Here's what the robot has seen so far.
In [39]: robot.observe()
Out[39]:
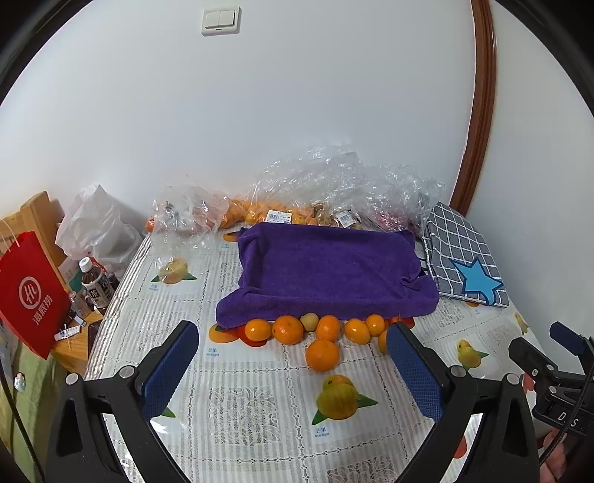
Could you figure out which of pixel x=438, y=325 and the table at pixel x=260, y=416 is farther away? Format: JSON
{"estimate": "pixel x=438, y=325"}
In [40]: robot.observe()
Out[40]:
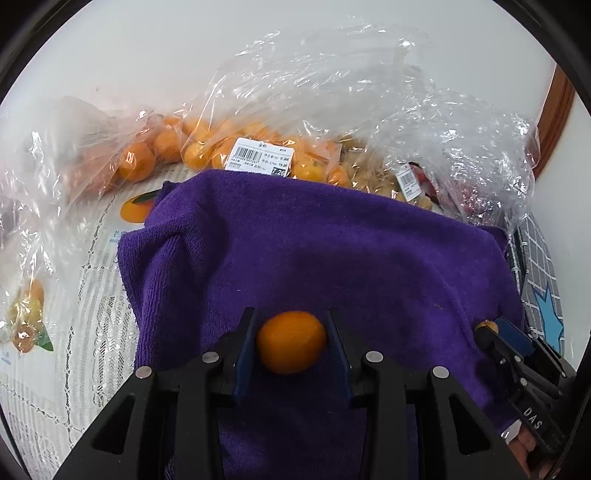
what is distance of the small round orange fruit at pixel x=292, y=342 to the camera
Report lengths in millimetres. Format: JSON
{"estimate_mm": 97}
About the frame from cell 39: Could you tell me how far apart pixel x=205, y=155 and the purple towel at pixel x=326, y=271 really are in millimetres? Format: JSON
{"estimate_mm": 410}
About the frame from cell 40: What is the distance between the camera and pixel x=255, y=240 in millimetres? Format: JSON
{"estimate_mm": 160}
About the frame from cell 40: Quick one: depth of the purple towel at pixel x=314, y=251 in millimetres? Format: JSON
{"estimate_mm": 167}
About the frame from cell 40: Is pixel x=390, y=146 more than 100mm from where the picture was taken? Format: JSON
{"estimate": true}
